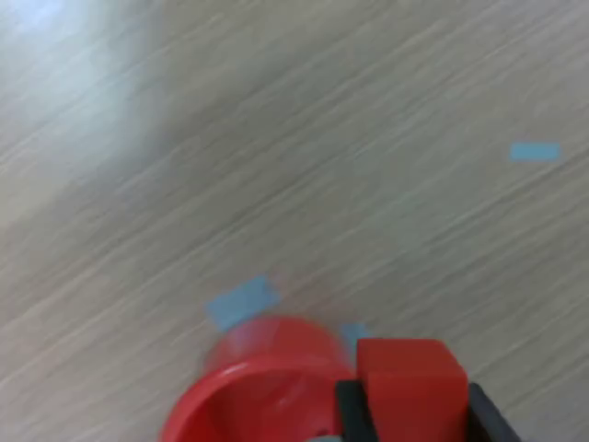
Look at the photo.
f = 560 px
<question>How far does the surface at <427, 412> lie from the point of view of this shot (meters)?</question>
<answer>0.134m</answer>
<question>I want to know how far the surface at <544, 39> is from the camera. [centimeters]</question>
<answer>26.3cm</answer>
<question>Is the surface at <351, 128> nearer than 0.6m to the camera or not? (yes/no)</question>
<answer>yes</answer>
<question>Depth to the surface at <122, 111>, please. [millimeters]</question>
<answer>260mm</answer>
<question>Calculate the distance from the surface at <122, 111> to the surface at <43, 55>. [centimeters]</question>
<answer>4.1cm</answer>
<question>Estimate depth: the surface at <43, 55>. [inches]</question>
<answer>10.0in</answer>
